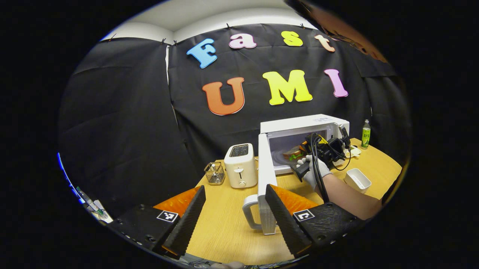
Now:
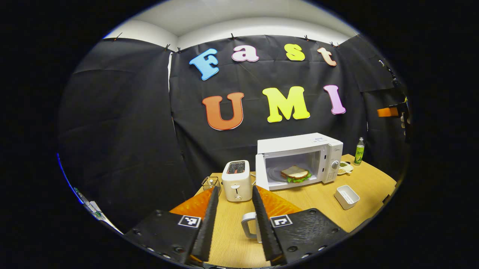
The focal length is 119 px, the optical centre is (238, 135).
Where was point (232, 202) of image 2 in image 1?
[236, 189]
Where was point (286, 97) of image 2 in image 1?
[286, 80]
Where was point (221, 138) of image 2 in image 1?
[223, 123]
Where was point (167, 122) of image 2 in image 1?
[168, 111]
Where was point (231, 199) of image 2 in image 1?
[235, 185]
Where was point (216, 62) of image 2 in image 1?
[214, 50]
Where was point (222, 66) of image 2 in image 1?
[219, 54]
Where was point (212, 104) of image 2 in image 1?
[212, 90]
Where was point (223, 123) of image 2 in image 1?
[224, 108]
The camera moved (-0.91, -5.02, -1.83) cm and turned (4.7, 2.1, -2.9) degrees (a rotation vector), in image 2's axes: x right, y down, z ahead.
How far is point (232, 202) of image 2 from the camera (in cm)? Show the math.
Match in image 1: (236, 189)
Lens distortion: too large to triangulate
Estimated depth ≈ 46.2 cm
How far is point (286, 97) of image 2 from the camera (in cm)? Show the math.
Match in image 1: (286, 80)
Lens distortion: too large to triangulate
Estimated depth ≈ 80.1 cm
